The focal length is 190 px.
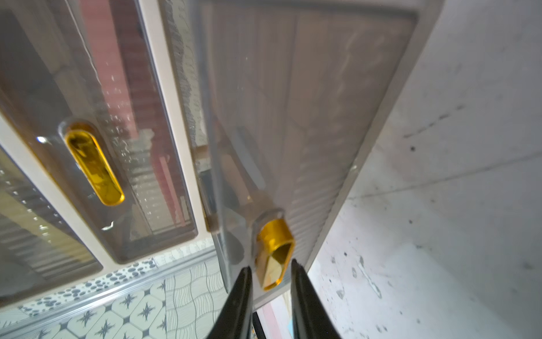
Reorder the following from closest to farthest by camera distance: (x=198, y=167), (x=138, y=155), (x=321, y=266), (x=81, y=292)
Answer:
(x=138, y=155) < (x=198, y=167) < (x=321, y=266) < (x=81, y=292)

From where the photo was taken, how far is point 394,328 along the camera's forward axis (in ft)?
0.358

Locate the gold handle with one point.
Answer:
(274, 254)

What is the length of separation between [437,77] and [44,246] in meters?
0.223

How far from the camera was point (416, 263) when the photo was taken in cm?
8.9

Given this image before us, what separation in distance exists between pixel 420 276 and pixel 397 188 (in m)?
0.038

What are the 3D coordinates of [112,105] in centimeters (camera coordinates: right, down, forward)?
(-8.3, -3.1, 10.0)

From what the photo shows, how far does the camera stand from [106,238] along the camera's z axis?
139 millimetres

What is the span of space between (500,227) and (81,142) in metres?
0.176

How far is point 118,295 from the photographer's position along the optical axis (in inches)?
25.43

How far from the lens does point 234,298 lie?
0.076m

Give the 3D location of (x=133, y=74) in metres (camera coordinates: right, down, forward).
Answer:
(-0.070, -0.046, 0.098)

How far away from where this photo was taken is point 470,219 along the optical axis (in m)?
0.068

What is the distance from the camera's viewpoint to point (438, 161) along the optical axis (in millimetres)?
72

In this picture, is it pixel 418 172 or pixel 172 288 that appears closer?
pixel 418 172

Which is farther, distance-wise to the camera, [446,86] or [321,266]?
[321,266]

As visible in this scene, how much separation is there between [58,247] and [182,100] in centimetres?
12.3

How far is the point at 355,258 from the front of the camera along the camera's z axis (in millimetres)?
125
